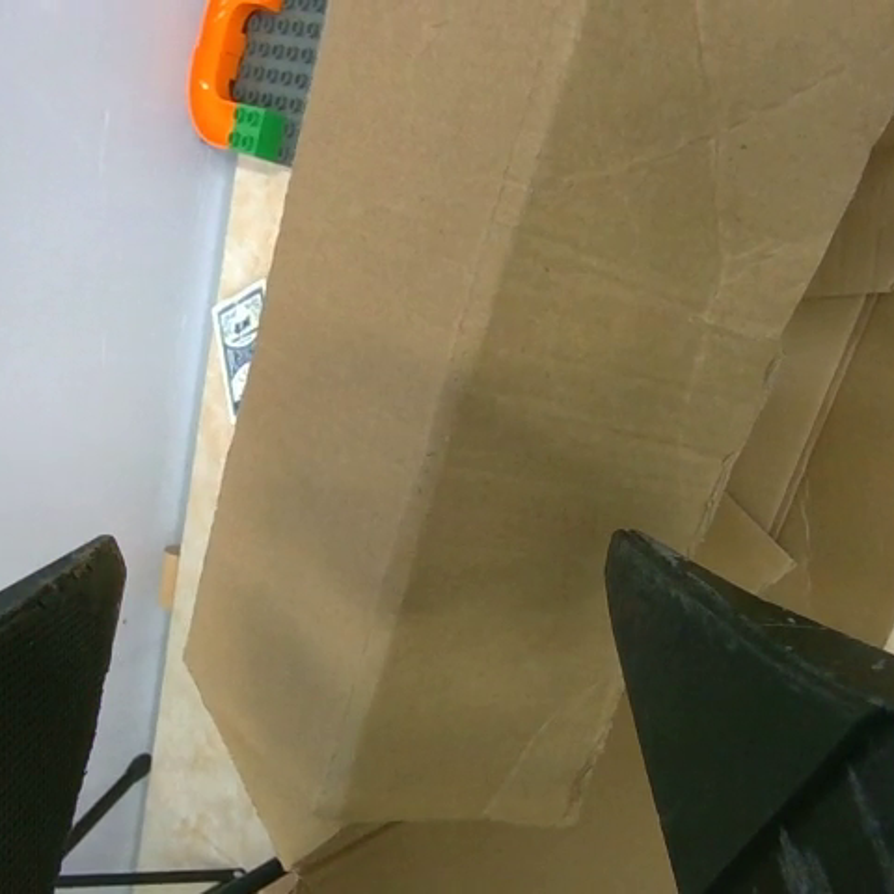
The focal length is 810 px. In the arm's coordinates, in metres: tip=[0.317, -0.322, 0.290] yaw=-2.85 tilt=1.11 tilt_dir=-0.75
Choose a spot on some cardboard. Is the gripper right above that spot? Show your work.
Cardboard: pixel (578, 177)
Going straight down, the gripper lands at: (381, 550)
Gap right in the image ≈ 0.038 m
Gap up in the image ≈ 0.063 m
Image right, in the arm's axes = (cos(yaw), sin(yaw)) = (cos(-2.85), sin(-2.85)) = (-0.958, -0.287)
Image up, in the arm's axes = (-sin(yaw), cos(yaw)) = (0.287, -0.958)
Move = gap right · image right + gap up · image up = 0.038 · (-0.958, -0.287) + 0.063 · (0.287, -0.958) = (-0.018, -0.071) m
Target = tip + move = (0.317, -0.322) + (-0.018, -0.071) = (0.299, -0.393) m
Distance to move = √((-0.018)² + (-0.071)²) = 0.073 m
Lined up (within 0.02 m)? 0.073 ≥ 0.02, so no
